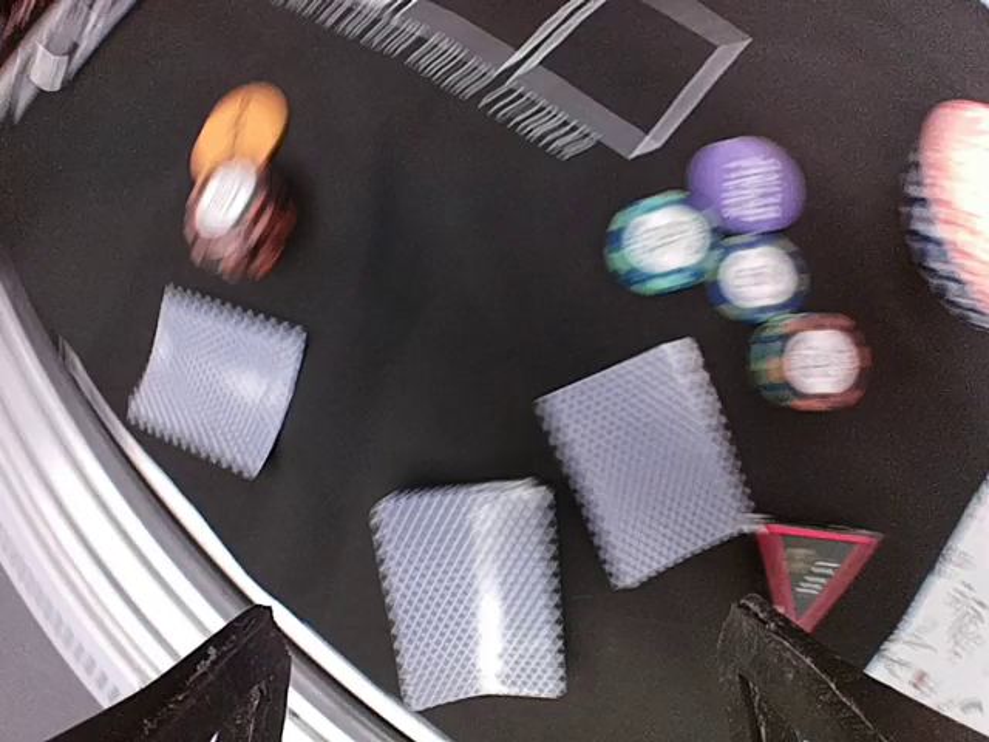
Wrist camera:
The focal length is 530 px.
Input: Tell the distance of the fingers tips to the red-edged triangle marker.
[a] 27.8cm
[b] 16.4cm
[c] 9.6cm
Output: b
Input: What translation, sideways and vertical only, points the jaws at the orange disc?
[a] 12.5cm to the right, 10.2cm down
[b] 12.5cm to the right, 10.2cm up
[c] 12.5cm to the left, 10.2cm up
[d] 12.5cm to the left, 10.2cm down
Output: c
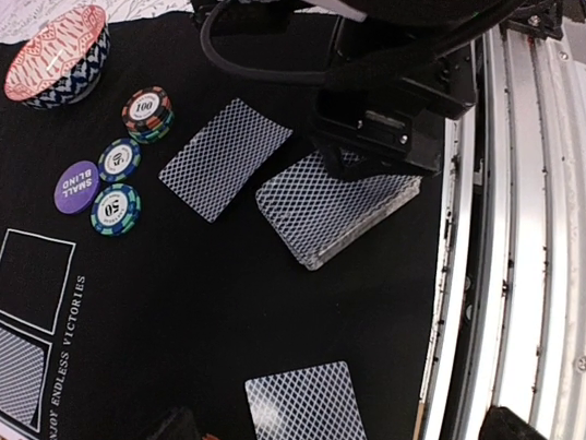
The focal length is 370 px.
Input: Tell the distance of the fingers tips to the red patterned bowl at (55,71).
[a] 6.1cm
[b] 40.8cm
[c] 21.6cm
[d] 11.4cm
Output: b
